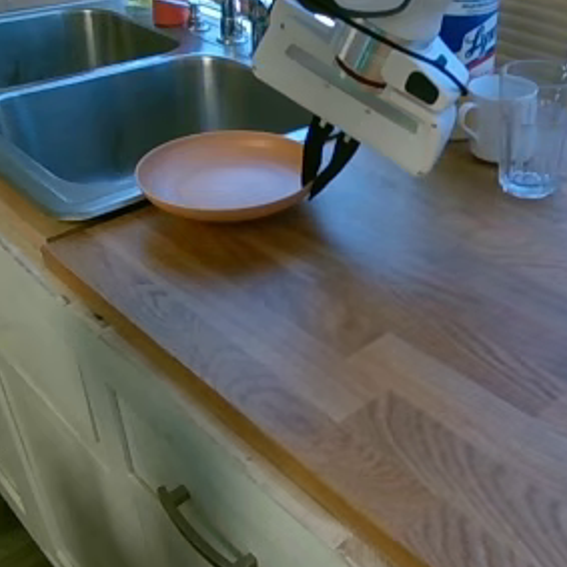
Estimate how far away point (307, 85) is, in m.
0.734
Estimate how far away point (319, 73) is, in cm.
72.6
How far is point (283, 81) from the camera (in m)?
0.742
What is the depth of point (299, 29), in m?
0.708
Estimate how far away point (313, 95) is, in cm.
73.8
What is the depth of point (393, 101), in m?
0.708
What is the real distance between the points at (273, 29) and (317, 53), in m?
0.046
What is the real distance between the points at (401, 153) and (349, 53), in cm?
10.8
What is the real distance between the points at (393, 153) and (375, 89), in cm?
6.5
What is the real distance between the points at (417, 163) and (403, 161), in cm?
1.4
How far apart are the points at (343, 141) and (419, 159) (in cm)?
8.0
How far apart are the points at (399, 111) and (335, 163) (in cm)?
9.6
